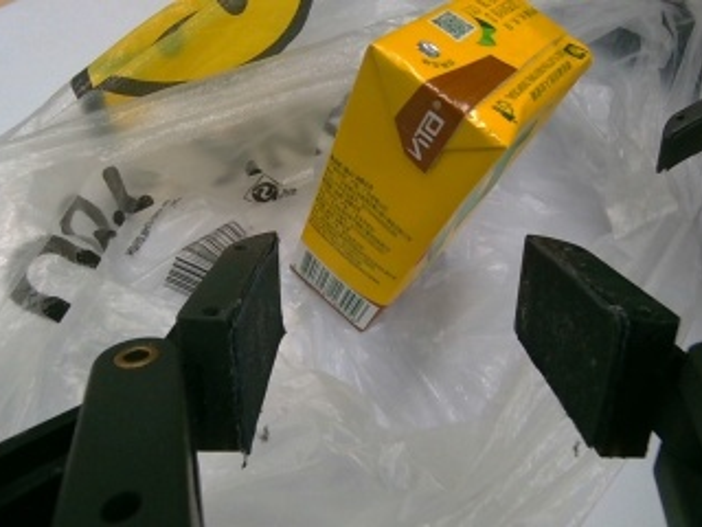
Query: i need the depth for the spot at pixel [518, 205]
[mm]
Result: 246 millimetres
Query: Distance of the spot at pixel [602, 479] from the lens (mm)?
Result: 185 millimetres
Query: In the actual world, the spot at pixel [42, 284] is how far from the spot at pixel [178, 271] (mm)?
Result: 48 millimetres
